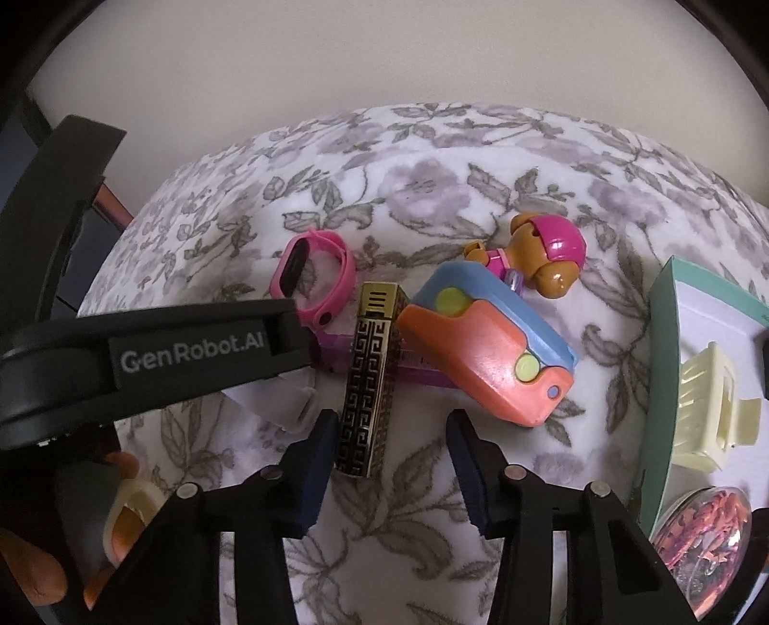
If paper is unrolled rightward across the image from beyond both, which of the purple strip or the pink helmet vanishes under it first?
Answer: the purple strip
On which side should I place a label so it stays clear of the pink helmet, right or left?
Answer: left
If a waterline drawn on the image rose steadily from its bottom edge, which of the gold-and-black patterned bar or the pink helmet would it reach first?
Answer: the gold-and-black patterned bar
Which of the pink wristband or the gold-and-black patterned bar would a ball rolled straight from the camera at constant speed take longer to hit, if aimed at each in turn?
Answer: the pink wristband
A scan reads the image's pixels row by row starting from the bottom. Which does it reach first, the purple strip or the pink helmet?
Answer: the purple strip
